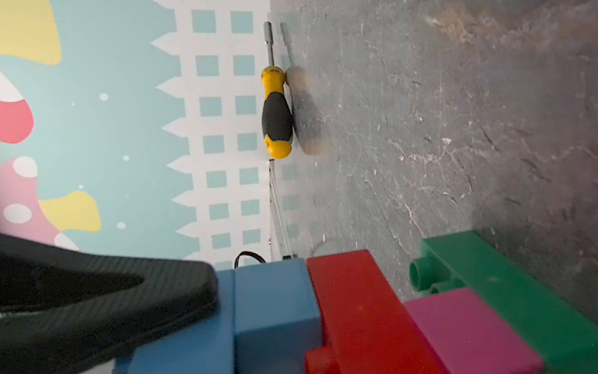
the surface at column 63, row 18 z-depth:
68.9 centimeters.
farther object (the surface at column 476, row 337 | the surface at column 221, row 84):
The surface at column 221, row 84.
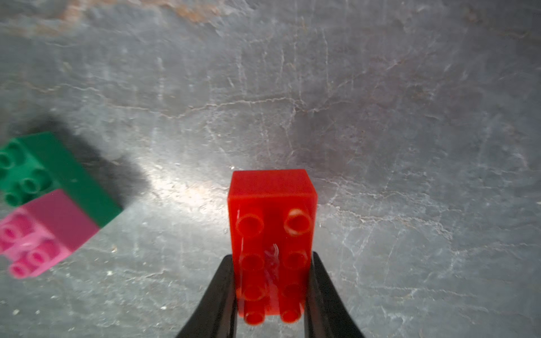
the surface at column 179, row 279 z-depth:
15.8 centimeters.
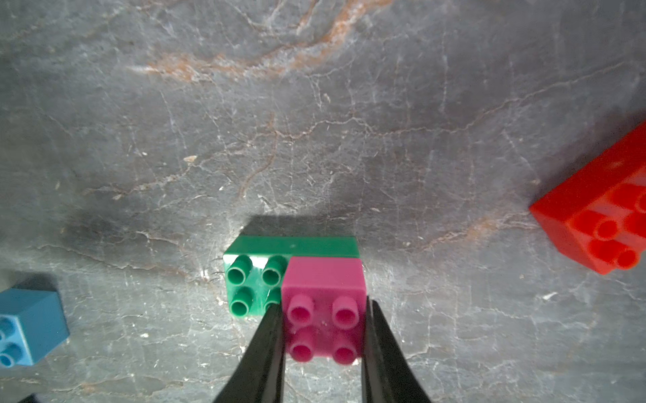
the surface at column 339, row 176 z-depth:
11.4 centimeters.
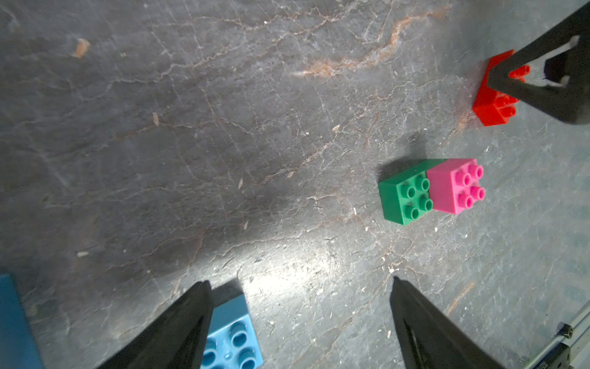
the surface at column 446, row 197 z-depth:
15.3 centimeters.
